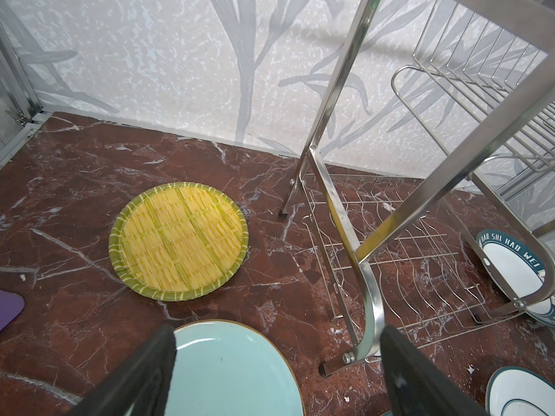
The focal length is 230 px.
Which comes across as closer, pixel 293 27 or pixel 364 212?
pixel 293 27

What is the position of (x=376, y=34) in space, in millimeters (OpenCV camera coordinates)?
(174, -284, 405)

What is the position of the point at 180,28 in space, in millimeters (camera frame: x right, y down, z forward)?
(-159, -275, 382)

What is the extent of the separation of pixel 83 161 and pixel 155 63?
0.200 metres

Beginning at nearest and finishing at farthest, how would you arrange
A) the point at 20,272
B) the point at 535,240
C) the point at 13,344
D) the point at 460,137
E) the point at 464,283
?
the point at 13,344 → the point at 20,272 → the point at 535,240 → the point at 464,283 → the point at 460,137

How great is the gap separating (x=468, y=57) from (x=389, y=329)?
0.569m

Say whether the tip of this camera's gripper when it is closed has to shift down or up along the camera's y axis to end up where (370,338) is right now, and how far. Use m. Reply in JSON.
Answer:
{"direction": "down", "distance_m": 0.057}

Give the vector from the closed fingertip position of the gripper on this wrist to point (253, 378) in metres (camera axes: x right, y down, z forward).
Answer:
(-0.027, 0.128, 0.168)

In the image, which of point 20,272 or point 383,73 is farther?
point 383,73

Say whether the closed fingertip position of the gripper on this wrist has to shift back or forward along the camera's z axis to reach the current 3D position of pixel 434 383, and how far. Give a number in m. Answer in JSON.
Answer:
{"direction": "back", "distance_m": 0.030}

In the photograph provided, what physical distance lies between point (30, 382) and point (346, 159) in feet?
2.029

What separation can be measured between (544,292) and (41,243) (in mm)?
671

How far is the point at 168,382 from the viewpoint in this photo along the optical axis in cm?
9.0

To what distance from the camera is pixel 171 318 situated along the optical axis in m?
0.286

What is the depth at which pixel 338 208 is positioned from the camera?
254 mm

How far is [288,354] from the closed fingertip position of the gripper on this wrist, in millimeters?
239

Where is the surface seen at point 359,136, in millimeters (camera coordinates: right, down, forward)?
(197, -160, 554)

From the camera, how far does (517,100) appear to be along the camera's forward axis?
108mm

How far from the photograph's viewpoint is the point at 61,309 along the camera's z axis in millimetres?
263

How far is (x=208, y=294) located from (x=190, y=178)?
0.201 metres

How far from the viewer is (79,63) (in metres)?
0.409

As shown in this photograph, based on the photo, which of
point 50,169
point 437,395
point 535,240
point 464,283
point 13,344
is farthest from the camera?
point 464,283

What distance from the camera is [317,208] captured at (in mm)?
465

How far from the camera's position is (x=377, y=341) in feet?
0.679

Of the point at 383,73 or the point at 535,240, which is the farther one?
the point at 383,73

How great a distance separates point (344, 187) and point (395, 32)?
278 mm

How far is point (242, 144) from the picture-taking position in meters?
0.541
